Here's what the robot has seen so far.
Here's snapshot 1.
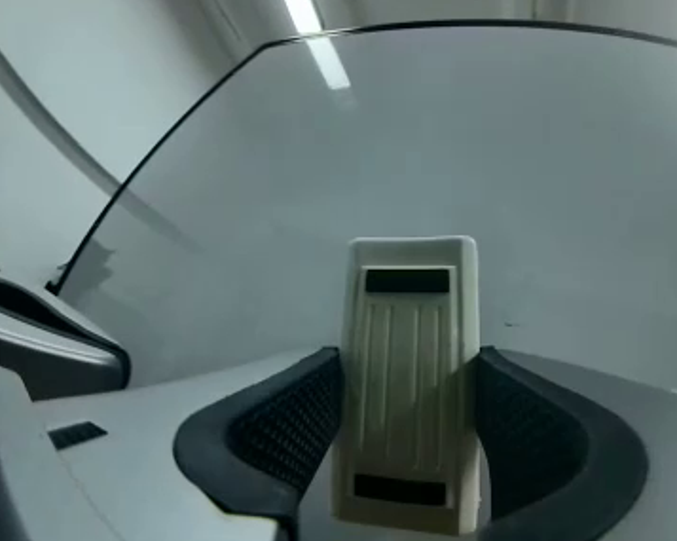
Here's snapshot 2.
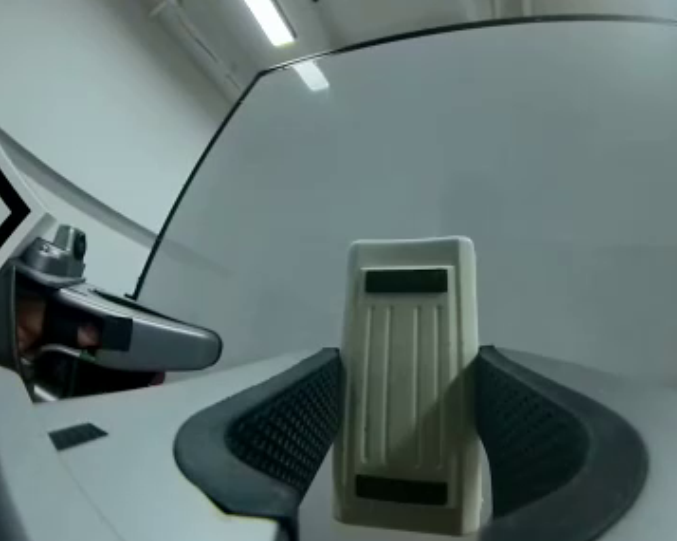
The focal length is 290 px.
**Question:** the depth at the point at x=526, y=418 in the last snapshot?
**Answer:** It's roughly 6.6 cm from the lens.

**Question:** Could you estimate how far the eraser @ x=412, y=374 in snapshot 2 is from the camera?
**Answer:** The camera is 10.1 cm from the eraser @ x=412, y=374 in snapshot 2.

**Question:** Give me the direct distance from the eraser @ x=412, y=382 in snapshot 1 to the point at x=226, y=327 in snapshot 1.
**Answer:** Roughly 14.2 cm in a straight line.

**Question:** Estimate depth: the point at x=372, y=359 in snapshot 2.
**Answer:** Approximately 10.7 cm.

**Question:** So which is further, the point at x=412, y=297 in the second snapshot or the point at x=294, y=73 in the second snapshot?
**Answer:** It's the point at x=294, y=73 in the second snapshot.

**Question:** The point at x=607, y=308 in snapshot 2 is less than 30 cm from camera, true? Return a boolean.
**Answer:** True

